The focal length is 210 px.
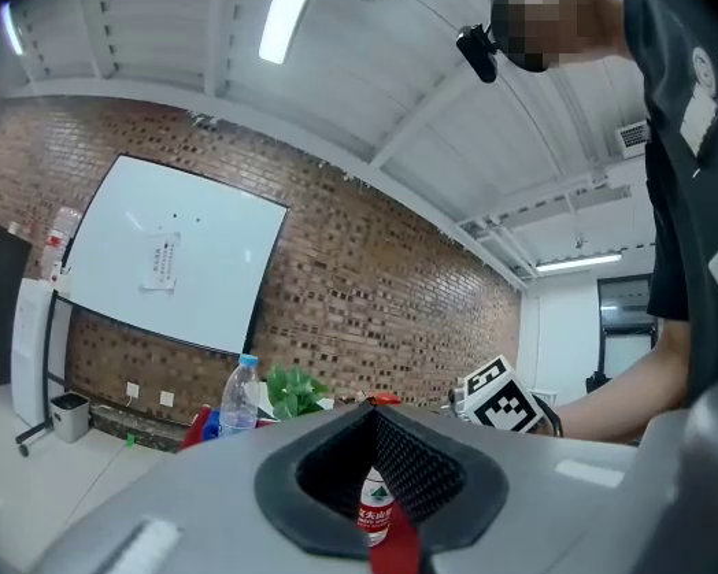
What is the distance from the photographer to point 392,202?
2.054 meters

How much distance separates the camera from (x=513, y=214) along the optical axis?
2265 millimetres

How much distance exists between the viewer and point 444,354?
2.111 meters

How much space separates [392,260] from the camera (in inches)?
76.20

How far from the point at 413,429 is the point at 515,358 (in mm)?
4209

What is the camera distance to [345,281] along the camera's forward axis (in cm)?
168.0

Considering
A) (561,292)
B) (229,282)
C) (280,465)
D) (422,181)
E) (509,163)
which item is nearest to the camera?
(280,465)

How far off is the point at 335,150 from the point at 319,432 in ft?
7.292

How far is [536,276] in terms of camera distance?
2881mm

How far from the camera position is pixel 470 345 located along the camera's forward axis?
2355mm

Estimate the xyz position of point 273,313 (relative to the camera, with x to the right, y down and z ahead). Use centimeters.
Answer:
(-59.8, 17.5, 138.5)

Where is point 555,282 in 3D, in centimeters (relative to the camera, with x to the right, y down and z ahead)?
(353.5, -15.3, 284.2)

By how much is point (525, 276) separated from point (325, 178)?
3758 millimetres

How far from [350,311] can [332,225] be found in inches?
28.70

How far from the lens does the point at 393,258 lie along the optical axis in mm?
1950

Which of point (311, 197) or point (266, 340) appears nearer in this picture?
point (266, 340)

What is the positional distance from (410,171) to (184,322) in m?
2.452

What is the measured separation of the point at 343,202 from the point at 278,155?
2.237ft

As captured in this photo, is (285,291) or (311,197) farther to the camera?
(311,197)

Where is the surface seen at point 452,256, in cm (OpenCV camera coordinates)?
(114.9, -38.7, 239.8)

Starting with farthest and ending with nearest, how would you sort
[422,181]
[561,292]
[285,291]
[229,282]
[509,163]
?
[561,292] → [422,181] → [509,163] → [285,291] → [229,282]

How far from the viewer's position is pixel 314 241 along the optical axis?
1604 mm

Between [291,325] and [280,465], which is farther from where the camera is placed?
[291,325]
